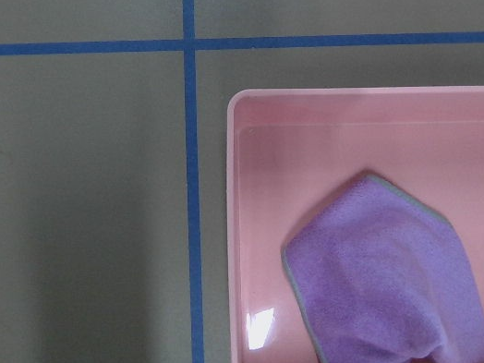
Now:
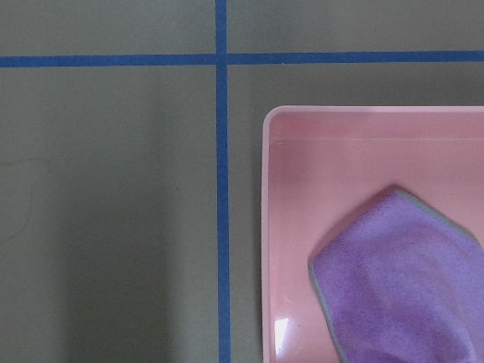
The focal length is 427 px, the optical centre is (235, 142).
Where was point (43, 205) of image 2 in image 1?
[7, 199]
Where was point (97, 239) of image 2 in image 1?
[64, 232]
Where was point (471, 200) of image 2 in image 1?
[444, 184]
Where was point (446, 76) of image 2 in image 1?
[418, 59]
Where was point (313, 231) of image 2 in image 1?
[286, 218]
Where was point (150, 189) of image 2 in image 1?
[117, 180]
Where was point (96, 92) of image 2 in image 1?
[60, 81]
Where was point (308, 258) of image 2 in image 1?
[281, 246]
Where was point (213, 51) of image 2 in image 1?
[181, 36]
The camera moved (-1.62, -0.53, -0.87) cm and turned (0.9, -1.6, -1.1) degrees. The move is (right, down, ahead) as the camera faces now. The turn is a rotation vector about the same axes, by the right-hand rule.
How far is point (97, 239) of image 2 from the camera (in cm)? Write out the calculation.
Same point in image 1: (64, 232)
Lens distortion: small
Corrected for the turn = (64, 232) rotated by (-0.9, 1.6, 1.1) degrees = (75, 235)
Shift in x = 75 - 97 = -22 px
Pixels from centre = 75 - 235 = -160 px
Depth = (focal length * move right - pixels from centre * move ahead) / shift = (427 * (-1.62) - (-160) * (-0.87)) / (-22) = (-691.74 - 139.2) / (-22) = -830.94 / (-22) = 37.8 cm
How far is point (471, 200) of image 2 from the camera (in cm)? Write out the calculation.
Same point in image 1: (444, 184)
Lens distortion: small
Corrected for the turn = (444, 184) rotated by (-0.9, 1.6, 1.1) degrees = (458, 196)
Shift in x = 458 - 471 = -13 px
Pixels from centre = 458 - 235 = 223 px
Depth = (focal length * move right - pixels from centre * move ahead) / shift = (427 * (-1.62) - 223 * (-0.87)) / (-13) = (-691.74 - (-194.01)) / (-13) = -497.73 / (-13) = 38.3 cm
